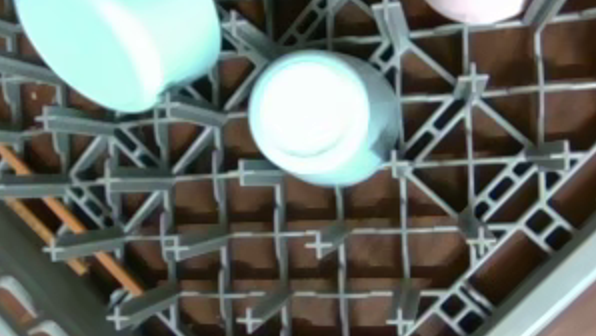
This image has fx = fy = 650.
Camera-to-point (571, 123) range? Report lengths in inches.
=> Approximately 15.0 inches
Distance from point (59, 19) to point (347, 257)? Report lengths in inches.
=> Approximately 8.5 inches
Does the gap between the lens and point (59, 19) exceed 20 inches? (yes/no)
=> No
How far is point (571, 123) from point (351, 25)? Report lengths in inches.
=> Approximately 5.4 inches
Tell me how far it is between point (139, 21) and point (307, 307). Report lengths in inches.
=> Approximately 8.0 inches
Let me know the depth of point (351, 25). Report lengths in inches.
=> Approximately 15.7 inches
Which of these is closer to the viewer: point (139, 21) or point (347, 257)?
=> Point (139, 21)
